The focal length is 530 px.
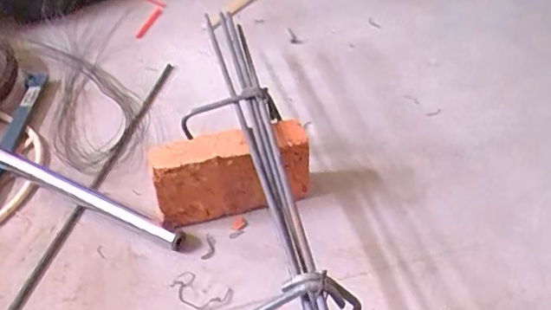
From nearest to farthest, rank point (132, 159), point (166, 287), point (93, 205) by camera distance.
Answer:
point (166, 287)
point (93, 205)
point (132, 159)

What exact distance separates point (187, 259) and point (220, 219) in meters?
0.068

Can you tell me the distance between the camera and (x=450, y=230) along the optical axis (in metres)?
0.640

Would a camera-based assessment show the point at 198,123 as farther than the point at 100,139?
No

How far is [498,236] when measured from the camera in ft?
2.091

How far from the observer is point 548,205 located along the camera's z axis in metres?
0.670

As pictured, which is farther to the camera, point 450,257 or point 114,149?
point 114,149

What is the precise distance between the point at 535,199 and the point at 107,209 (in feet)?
1.798

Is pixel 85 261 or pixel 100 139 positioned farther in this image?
pixel 100 139

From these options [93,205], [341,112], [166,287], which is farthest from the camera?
[341,112]

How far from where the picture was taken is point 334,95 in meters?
0.848

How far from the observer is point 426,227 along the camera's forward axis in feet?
2.128

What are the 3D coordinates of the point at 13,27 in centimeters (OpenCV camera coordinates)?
(-46.9, -22.9, 94.9)

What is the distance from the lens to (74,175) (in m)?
0.728

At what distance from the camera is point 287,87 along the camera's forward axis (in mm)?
895

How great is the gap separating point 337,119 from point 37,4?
0.607m

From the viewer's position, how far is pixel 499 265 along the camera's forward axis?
60.6 centimetres

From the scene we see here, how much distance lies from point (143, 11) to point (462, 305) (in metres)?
0.770

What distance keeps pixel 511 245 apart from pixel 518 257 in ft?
0.056

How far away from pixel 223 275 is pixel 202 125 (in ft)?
0.662

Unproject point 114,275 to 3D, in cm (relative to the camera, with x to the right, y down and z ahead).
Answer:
(-19.1, 14.3, 62.8)

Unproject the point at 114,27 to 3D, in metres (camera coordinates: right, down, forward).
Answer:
(-0.305, -0.242, 1.005)

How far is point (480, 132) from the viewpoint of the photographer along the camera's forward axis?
30.41 inches
